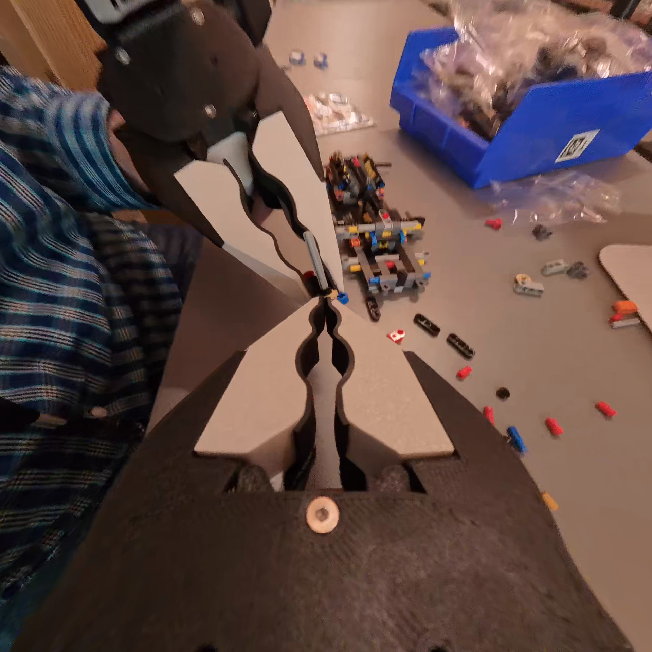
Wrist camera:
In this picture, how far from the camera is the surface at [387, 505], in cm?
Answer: 5.1 cm
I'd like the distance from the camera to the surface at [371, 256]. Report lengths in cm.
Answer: 25.5 cm
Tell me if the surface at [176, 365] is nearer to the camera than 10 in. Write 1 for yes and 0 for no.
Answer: 1
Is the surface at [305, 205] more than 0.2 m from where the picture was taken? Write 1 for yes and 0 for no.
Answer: 0
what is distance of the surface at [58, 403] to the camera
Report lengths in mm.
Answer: 164 mm
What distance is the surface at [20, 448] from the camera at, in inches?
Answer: 5.6 in
